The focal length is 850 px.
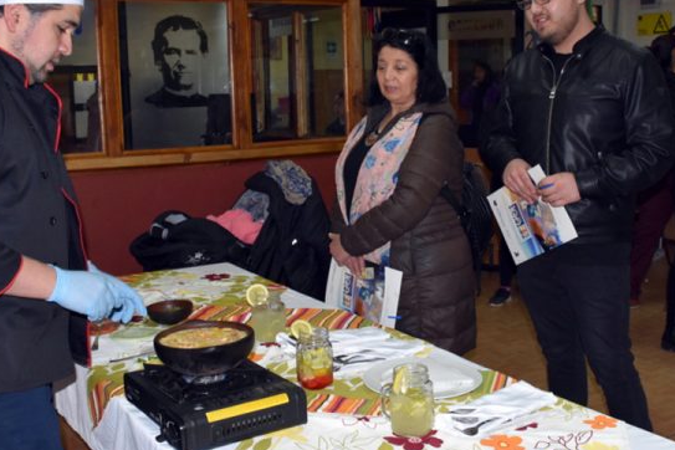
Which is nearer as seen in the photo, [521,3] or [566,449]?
[566,449]

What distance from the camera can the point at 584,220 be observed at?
221 centimetres

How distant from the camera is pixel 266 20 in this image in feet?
13.7

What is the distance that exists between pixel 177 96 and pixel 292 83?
61cm

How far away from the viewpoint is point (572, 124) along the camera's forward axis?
223 cm

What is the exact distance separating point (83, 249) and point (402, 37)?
1252mm

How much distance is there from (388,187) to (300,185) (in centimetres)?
125

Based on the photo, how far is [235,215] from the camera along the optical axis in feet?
12.3

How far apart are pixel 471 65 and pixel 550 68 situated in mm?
4335

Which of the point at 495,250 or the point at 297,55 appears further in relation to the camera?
the point at 495,250

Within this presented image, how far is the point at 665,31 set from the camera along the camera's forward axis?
681 centimetres

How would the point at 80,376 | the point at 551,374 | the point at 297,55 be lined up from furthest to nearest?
the point at 297,55
the point at 551,374
the point at 80,376

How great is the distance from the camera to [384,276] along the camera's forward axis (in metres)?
2.51

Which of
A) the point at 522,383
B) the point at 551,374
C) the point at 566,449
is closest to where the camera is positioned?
the point at 566,449

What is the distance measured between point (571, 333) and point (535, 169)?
0.49 m

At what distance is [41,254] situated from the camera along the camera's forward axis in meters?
1.61

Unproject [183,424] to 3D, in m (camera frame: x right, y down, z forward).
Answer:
(-0.24, 0.32, 1.40)

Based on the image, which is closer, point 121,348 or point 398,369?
point 398,369

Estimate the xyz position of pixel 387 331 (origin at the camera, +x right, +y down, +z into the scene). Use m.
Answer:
(0.12, 0.26, 2.09)

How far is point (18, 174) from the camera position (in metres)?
1.55

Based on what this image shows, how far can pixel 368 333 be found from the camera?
6.79 feet

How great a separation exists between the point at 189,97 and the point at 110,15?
54 cm

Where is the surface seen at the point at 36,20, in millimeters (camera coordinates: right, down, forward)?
(-550, -376, 1606)
